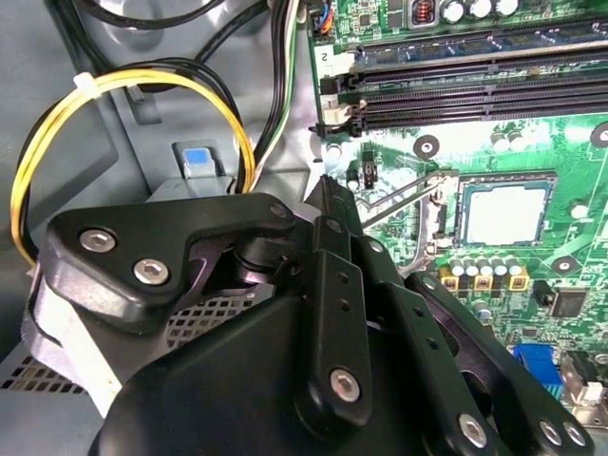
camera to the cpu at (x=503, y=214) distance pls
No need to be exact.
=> Roughly 18 cm
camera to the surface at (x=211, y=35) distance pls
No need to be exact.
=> Roughly 17 cm
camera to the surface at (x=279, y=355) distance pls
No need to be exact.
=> Roughly 7 cm
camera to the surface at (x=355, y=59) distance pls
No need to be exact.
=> Roughly 14 cm
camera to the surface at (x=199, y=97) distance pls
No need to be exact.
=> Roughly 19 cm
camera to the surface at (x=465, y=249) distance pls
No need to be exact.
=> Roughly 20 cm
